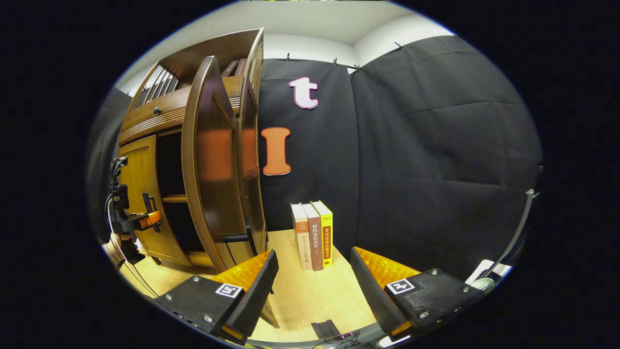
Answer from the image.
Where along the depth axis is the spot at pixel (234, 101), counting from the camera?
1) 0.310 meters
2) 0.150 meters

1

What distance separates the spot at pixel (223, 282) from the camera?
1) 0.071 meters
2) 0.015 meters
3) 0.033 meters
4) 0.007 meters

1

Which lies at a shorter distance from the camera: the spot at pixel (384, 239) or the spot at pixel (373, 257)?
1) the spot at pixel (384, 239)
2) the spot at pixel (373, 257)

2

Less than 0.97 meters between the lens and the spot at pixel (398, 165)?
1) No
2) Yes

2

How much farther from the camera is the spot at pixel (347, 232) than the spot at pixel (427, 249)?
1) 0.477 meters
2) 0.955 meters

1

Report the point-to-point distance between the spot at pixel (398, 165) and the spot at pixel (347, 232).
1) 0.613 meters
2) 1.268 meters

1

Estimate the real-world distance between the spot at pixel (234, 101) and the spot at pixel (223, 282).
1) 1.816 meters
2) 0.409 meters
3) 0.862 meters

2

